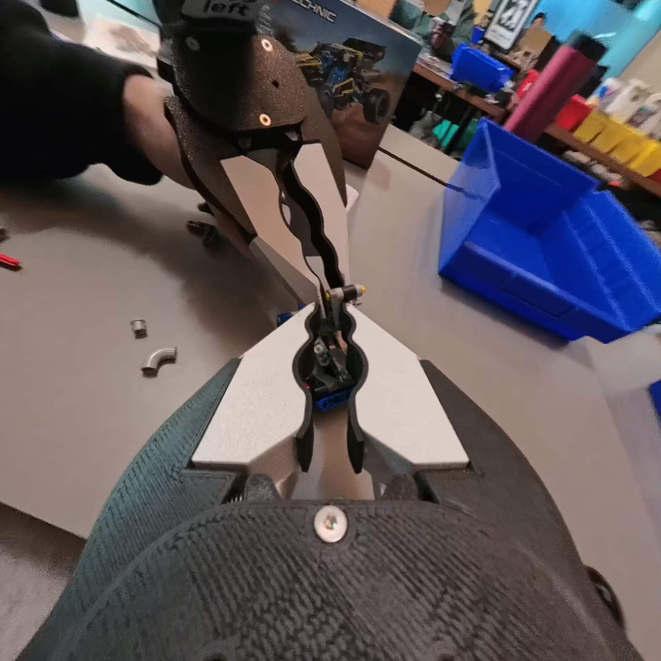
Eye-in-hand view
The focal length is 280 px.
Query: the depth at the toy box at <357, 82>? Use centimetres.
Result: about 34.5cm
Query: Report the depth value at point <412, 129>. Use centimetres.
Result: about 182.7cm
Query: Which is further into the scene, point <122, 353> or the open blue bin at <536, 250>?
Result: the open blue bin at <536, 250>
